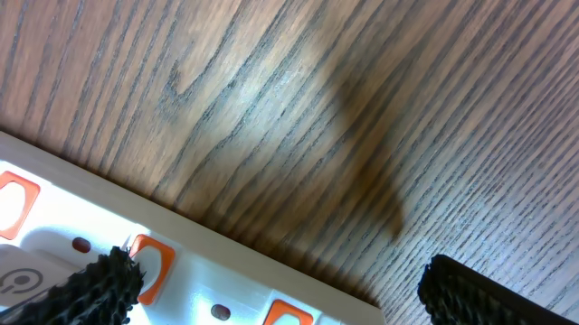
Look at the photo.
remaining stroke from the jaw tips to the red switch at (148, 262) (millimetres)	7
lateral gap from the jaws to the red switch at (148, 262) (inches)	left: 1.9
